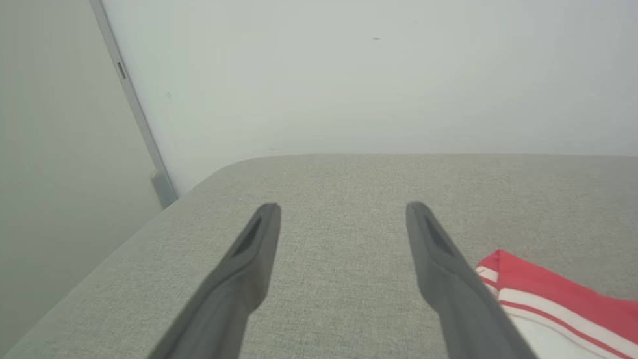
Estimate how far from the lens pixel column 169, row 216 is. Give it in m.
0.45 m
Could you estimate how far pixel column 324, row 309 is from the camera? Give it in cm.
25 cm
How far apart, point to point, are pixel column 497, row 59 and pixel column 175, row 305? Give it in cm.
64 cm
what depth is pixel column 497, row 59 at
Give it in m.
0.57 m
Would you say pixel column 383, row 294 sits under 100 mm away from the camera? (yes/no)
no
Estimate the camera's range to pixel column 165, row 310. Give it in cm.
28 cm
